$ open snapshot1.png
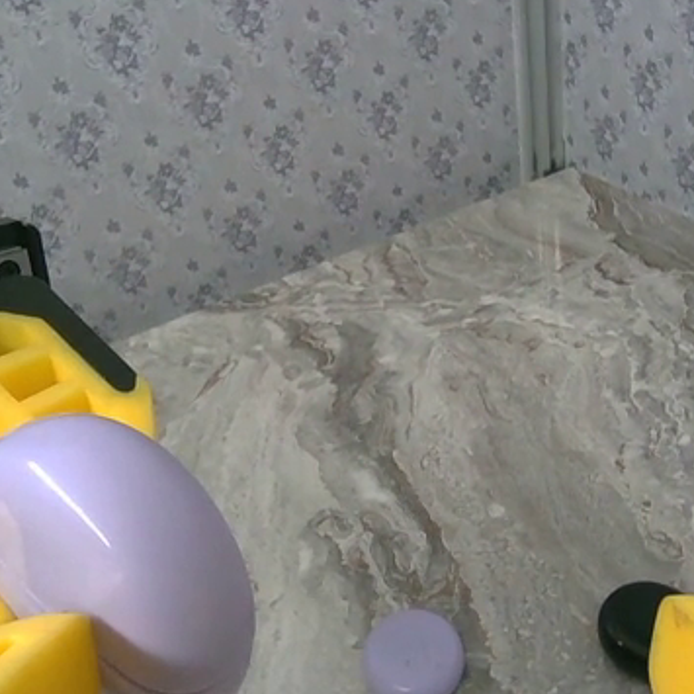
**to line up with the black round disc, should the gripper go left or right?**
right

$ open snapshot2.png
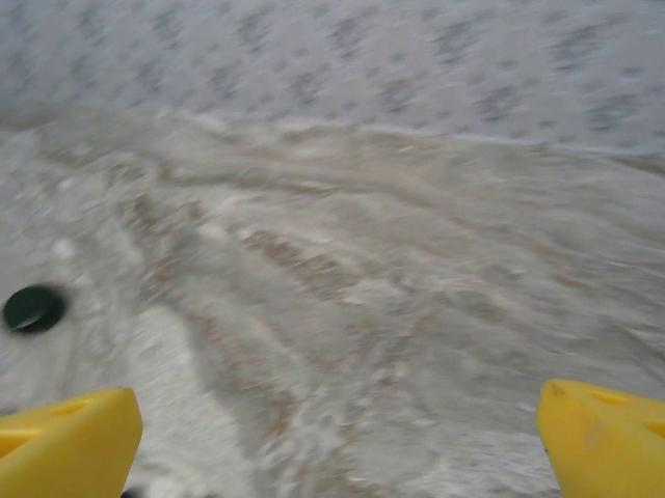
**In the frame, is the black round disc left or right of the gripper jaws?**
left

